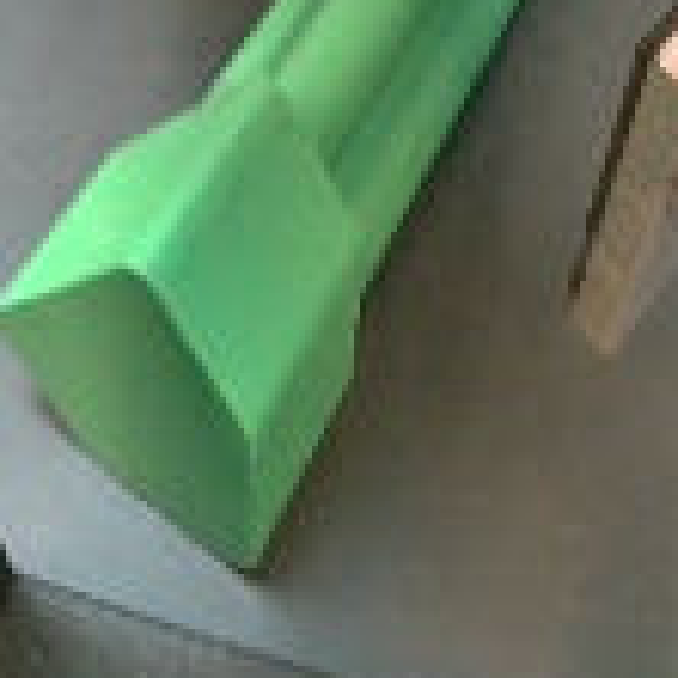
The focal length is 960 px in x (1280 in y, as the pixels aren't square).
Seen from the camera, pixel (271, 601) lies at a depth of 13 cm.
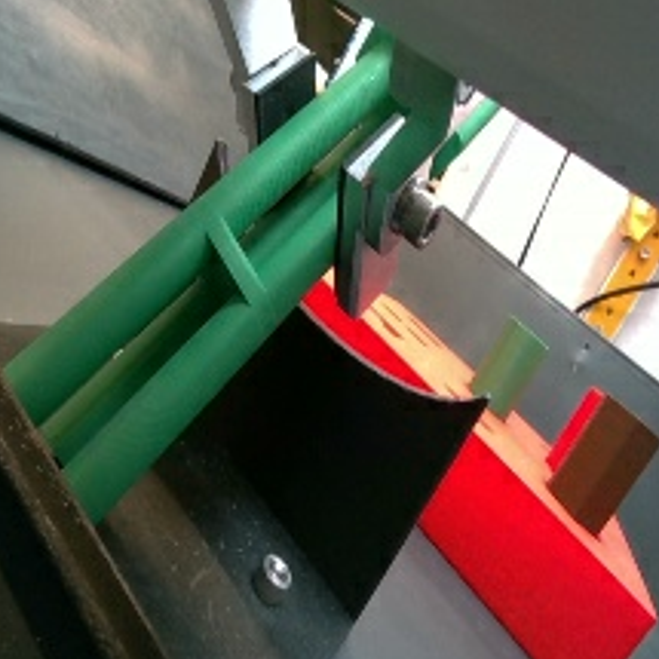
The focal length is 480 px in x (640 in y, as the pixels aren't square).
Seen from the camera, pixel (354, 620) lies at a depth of 15 cm.
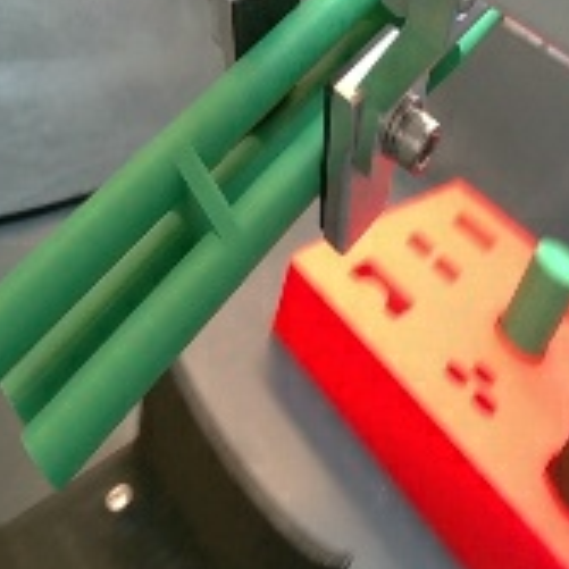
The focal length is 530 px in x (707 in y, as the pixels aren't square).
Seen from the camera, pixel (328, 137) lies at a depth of 12 cm.
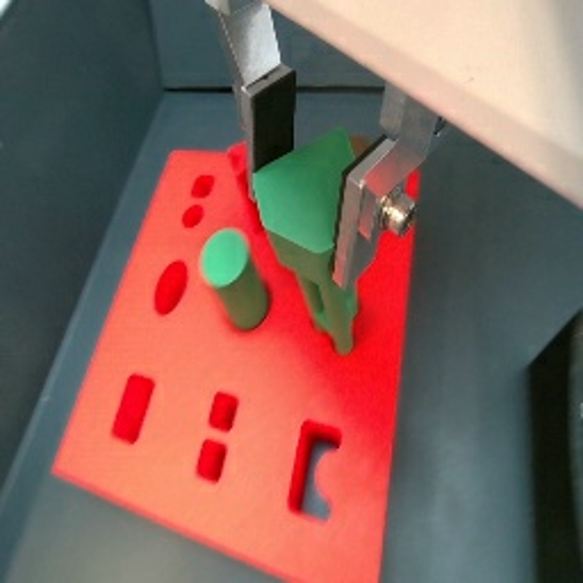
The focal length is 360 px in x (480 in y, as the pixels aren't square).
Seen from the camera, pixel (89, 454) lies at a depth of 25 cm.
